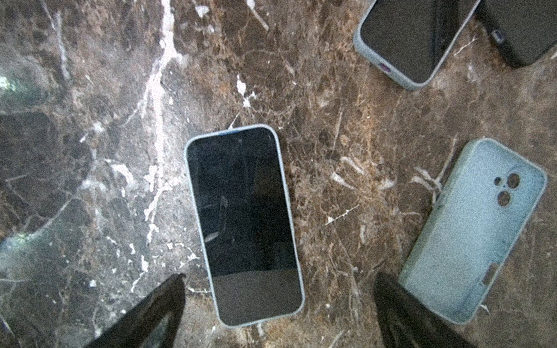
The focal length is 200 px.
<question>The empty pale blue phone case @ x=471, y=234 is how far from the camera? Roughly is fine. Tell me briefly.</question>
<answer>18 centimeters, roughly.</answer>
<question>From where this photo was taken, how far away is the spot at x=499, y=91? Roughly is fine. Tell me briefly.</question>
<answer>Close to 18 centimeters.</answer>
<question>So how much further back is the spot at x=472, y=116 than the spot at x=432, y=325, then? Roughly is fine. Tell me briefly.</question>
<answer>11 centimeters.</answer>
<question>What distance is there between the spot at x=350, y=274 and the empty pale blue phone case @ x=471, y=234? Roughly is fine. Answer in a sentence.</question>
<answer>I'd say 12 centimeters.</answer>
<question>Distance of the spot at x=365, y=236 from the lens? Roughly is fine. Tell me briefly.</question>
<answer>Roughly 17 centimeters.</answer>
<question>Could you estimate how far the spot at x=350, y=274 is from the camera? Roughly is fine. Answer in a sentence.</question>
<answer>That's 18 centimeters.</answer>
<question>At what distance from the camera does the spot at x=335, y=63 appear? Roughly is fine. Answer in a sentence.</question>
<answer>I'd say 16 centimeters.</answer>
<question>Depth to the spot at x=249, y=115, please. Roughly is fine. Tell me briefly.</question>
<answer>Roughly 16 centimeters.</answer>
